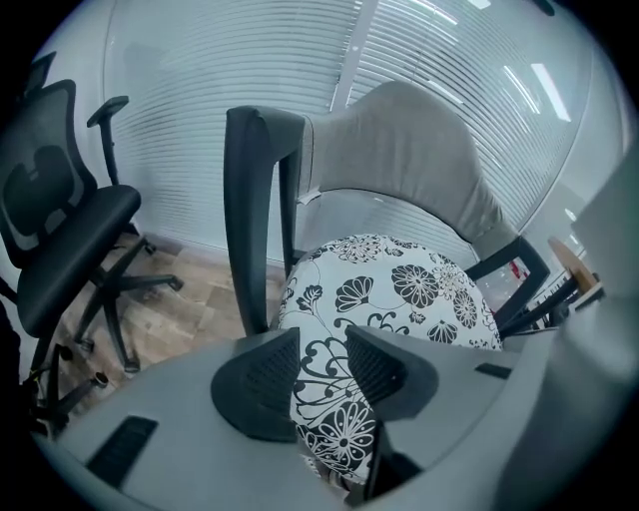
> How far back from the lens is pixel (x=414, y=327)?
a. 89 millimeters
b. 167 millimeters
b.
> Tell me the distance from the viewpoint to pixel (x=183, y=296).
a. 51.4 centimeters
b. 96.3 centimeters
a.
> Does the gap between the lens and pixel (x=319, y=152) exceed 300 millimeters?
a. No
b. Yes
a.
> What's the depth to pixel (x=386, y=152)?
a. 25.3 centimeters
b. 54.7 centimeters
a.
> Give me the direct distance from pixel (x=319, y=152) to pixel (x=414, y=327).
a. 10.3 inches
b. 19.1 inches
a.
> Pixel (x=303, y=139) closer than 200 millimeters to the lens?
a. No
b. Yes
b.
